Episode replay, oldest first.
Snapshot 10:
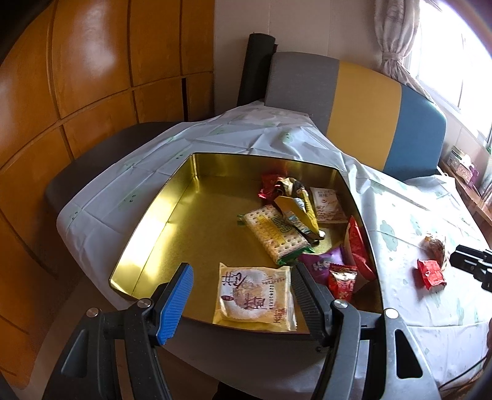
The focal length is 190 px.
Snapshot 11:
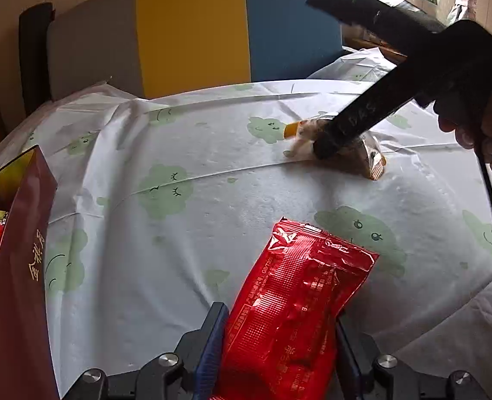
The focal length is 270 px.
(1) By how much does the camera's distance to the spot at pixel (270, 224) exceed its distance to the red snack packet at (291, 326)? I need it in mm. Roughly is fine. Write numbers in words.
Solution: Seventy-four millimetres
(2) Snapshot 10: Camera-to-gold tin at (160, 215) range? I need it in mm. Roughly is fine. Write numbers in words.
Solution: Two hundred fifty-six millimetres
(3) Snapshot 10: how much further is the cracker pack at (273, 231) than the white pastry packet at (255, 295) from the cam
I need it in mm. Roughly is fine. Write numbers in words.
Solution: Sixty-two millimetres
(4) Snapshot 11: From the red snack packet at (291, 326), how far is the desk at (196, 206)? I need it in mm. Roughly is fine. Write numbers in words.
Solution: One hundred thirteen millimetres
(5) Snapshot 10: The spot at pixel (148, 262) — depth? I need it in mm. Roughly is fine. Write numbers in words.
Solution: Two hundred twenty-four millimetres
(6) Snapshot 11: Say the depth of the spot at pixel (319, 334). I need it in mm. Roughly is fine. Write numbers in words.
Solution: Ninety millimetres
